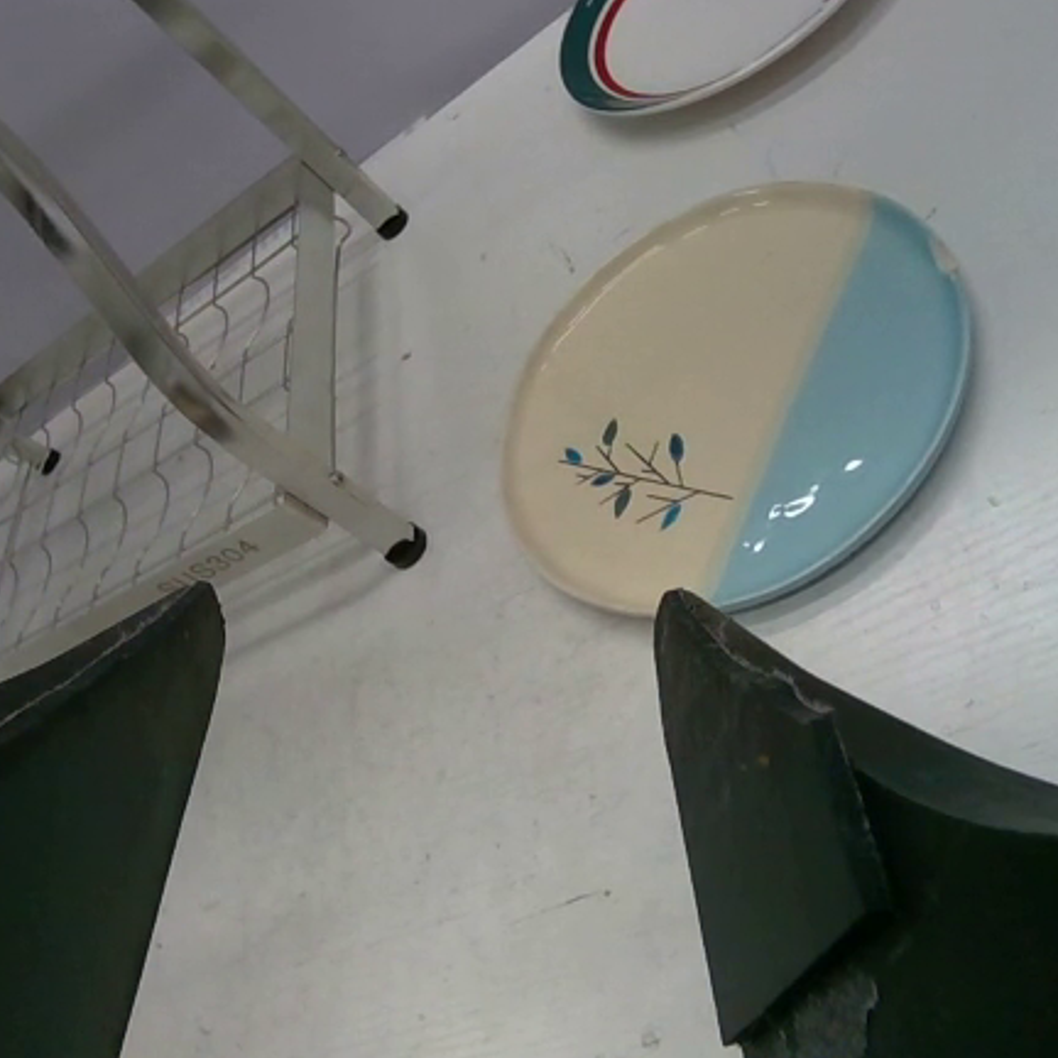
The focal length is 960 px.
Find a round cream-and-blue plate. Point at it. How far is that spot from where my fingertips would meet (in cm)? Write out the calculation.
Where the fingertips would meet: pixel (435, 614), depth ≈ 14.9 cm
Round cream-and-blue plate: pixel (738, 400), depth ≈ 39.1 cm
Forward = object depth - fingertip depth = 39.1 - 14.9 = 24.2 cm
Right of the fingertips ≈ 11.3 cm
Down from the fingertips ≈ -6.0 cm
Straight-line distance = √(forward² + right² + down²) = √(24.2² + 11.3² + (-6.0)²) = 27.4 cm
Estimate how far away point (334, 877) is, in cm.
41.7
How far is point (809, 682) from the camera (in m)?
0.106
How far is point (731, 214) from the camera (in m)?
0.441
